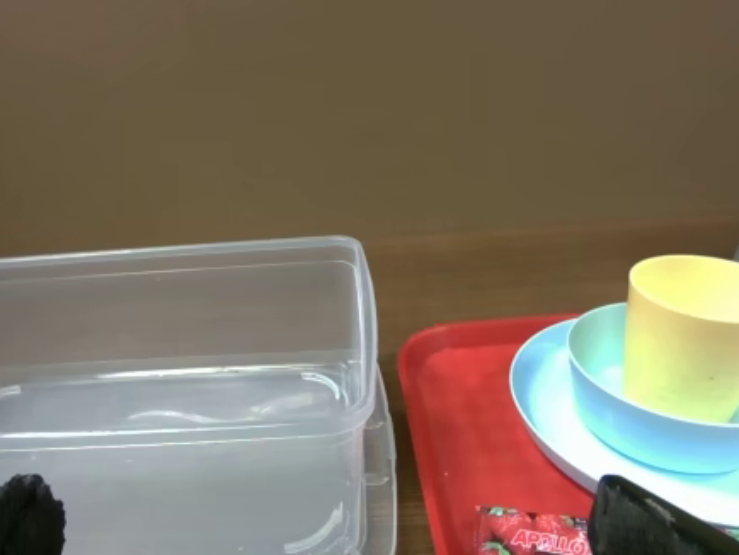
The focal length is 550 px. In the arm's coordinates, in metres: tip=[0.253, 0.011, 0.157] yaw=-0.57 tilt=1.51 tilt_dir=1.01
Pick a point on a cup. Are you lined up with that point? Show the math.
Cup: pixel (709, 332)
Where the gripper would land if lowered vertically: below the picture
Error right in the picture ≈ 0.184 m
Error up in the picture ≈ 0.163 m
Picture right, in the arm's axes = (cos(yaw), sin(yaw)) = (cos(-0.57), sin(-0.57)) = (0.842, -0.540)
Picture up, in the arm's axes = (-sin(yaw), cos(yaw)) = (0.540, 0.842)
Move = error right × picture right + error up × picture up = 0.184 × (0.842, -0.540) + 0.163 × (0.540, 0.842) = (0.243, 0.038) m
Target = tip + move = (0.253, 0.011) + (0.243, 0.038) = (0.496, 0.049) m
Distance to move = √(0.243² + 0.038²) = 0.246 m
Lined up (within 0.02 m)? 0.246 ≥ 0.02, so no
